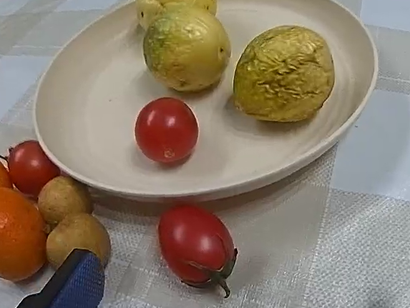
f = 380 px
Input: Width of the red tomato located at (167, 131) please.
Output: approx. 1.2 in
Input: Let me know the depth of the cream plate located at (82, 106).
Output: approx. 8.5 in
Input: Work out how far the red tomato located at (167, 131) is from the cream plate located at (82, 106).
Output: approx. 3.4 in
